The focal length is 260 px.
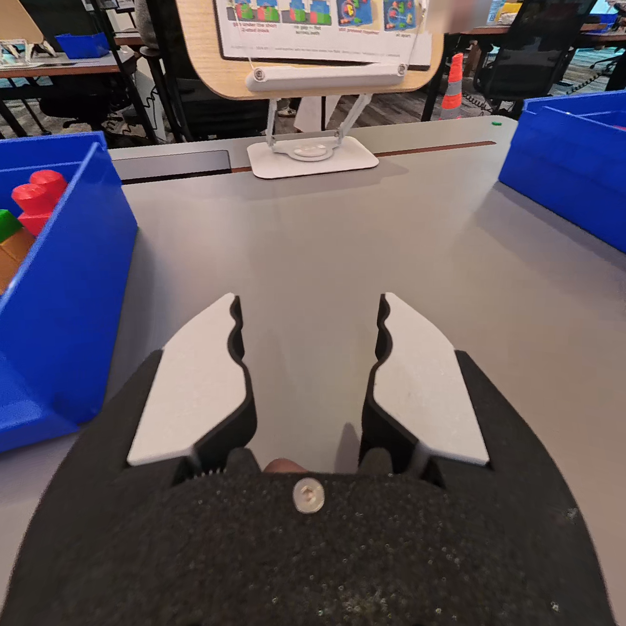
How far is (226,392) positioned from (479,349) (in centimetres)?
22.4

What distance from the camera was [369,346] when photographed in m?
0.23

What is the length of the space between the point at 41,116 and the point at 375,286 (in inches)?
173.90

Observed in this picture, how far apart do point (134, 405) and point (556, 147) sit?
1.658 ft

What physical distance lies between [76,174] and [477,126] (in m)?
0.77

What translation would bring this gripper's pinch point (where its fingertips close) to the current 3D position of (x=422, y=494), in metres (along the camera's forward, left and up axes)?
(-0.094, -0.022, -0.043)

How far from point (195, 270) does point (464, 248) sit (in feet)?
1.02

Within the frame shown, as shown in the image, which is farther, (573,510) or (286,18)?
(286,18)

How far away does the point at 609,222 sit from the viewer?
1.012 feet

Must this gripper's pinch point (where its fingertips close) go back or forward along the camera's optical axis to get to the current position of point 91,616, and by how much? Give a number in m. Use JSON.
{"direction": "back", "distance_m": 0.107}

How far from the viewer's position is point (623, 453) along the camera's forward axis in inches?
6.75

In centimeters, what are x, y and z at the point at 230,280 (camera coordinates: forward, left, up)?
(27.9, 8.8, 3.4)

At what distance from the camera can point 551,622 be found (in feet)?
0.12

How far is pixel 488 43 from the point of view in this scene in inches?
79.56

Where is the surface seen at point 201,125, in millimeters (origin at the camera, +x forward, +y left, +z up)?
(1354, 576, 969)

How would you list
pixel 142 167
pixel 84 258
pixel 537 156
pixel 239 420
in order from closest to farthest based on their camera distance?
pixel 239 420 → pixel 84 258 → pixel 537 156 → pixel 142 167

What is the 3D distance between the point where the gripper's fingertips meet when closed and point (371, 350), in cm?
10.4

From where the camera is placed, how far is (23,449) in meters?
0.17

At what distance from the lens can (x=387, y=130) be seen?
598 millimetres

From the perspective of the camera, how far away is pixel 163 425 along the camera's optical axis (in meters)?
0.07

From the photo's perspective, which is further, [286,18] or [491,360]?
[286,18]

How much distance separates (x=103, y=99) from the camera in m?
1.84

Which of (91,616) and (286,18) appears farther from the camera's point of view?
(286,18)

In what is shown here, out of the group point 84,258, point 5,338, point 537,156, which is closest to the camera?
point 5,338

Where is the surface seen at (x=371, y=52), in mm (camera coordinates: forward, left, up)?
(349, -77, 346)

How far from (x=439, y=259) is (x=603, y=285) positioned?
162 mm

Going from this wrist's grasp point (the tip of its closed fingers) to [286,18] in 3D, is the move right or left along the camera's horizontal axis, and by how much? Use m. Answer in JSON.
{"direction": "left", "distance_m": 0.031}
